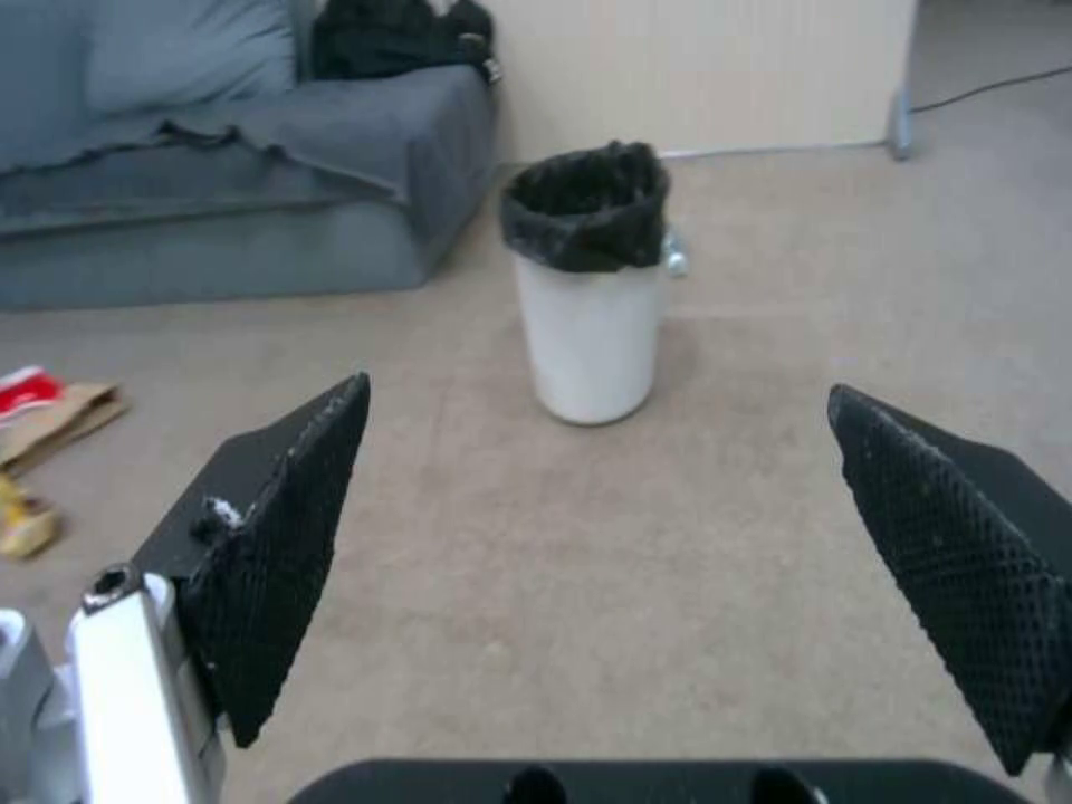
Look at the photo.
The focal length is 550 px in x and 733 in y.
depth from camera for the brown paper bag located at <42, 431>
Give it in mm.
I'd estimate 967 millimetres.
depth from camera for the trash bin
Give it in mm.
I'd estimate 703 millimetres.
depth from camera for the black bag located at <560, 225>
Give it in mm.
I'd estimate 692 millimetres.
Planning a pinch grasp on the trash bin: how wide is it (mm)?
I'd put it at 207 millimetres.
How far off is the trash bin located at <597, 258> from the brown paper bag located at <42, 431> (mm)?
They're about 1005 millimetres apart.
